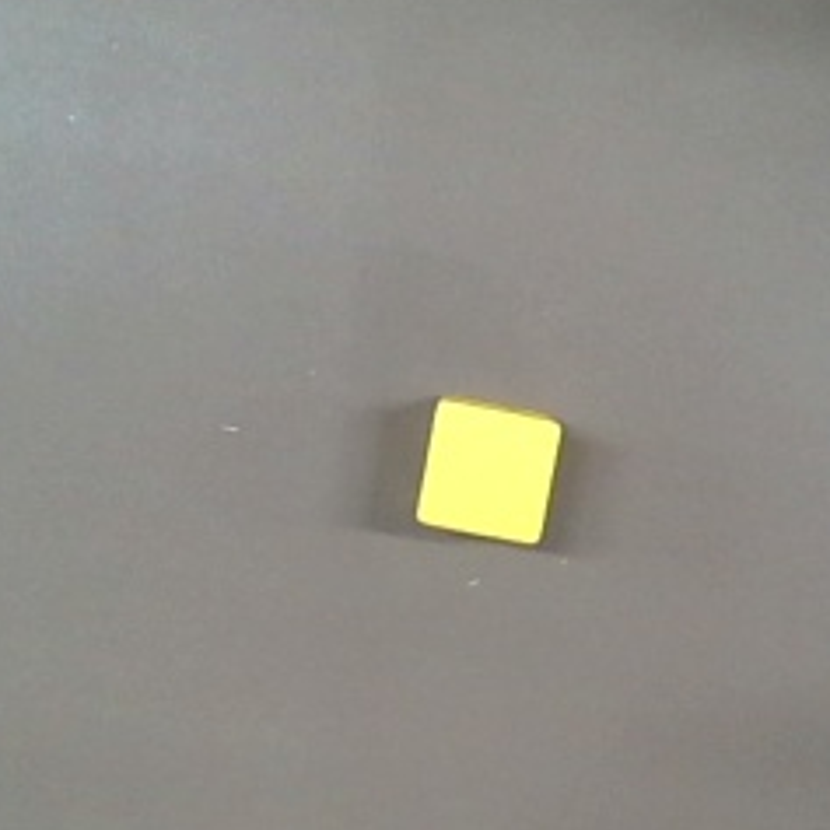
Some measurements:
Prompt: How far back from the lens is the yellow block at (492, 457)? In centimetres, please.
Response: 53.0

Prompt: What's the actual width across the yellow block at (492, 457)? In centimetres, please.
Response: 4.9

